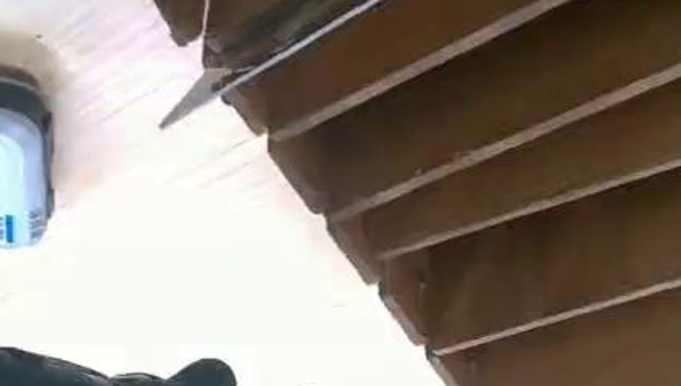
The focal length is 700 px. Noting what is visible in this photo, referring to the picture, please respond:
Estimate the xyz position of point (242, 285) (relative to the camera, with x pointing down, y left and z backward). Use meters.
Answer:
(0.054, 0.057, -0.404)

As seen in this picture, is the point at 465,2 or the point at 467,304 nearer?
the point at 465,2

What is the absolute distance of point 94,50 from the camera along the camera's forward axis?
0.863 feet

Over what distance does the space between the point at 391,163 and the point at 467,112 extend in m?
0.02

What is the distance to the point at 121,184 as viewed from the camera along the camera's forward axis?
325mm

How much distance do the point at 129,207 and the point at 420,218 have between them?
19.6 centimetres

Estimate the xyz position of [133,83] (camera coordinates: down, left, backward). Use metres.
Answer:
(-0.043, 0.082, -0.277)

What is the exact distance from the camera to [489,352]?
0.21 m

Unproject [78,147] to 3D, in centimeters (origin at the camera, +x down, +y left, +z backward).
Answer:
(-1.9, 11.4, -30.3)

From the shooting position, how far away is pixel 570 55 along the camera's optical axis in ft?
0.53

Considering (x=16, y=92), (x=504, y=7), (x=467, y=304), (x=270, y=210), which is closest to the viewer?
(x=504, y=7)

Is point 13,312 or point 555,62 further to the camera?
point 13,312

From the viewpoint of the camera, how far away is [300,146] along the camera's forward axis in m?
0.18

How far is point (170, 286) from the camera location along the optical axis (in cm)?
40.0

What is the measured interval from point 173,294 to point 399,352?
17.6 centimetres

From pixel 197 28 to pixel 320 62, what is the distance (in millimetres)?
29

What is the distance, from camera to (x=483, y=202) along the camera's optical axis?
180 mm

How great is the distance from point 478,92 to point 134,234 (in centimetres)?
23.6

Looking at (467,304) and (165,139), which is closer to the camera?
(467,304)

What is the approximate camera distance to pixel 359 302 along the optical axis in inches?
16.93

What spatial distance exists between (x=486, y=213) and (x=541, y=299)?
3.1cm

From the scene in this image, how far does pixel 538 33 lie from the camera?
0.17 metres

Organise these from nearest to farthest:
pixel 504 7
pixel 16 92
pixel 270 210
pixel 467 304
pixel 504 7, pixel 467 304, pixel 16 92, pixel 270 210
